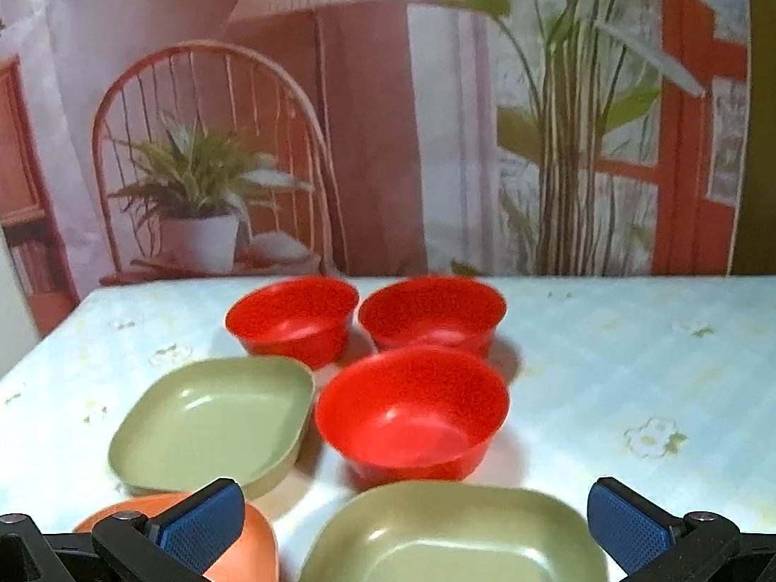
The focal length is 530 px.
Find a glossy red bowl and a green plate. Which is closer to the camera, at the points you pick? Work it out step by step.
Glossy red bowl: pixel (454, 312), depth: about 45.2 cm
Green plate: pixel (211, 420), depth: about 38.2 cm
Comparison: 38.2 < 45.2
Closer to the camera: green plate
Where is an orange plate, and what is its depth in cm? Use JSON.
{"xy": [247, 570], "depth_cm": 26.8}
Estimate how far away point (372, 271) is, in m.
0.69
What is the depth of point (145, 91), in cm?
59.0
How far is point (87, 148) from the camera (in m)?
0.65
